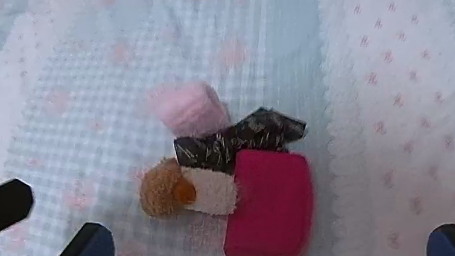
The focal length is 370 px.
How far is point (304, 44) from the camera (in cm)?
40.9
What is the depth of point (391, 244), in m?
0.28
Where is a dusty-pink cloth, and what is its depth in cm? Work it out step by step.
Position in the image: (192, 109)
Endpoints: (154, 114), (223, 105)
Apparent size = √((223 − 154)² + (114 − 105)²) = 70 px
Physical size ≈ 6.3 cm
Distance = focal length × physical size / apparent size = 370 × 6.3 / 70 = 33.3 cm
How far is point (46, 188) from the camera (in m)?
0.35
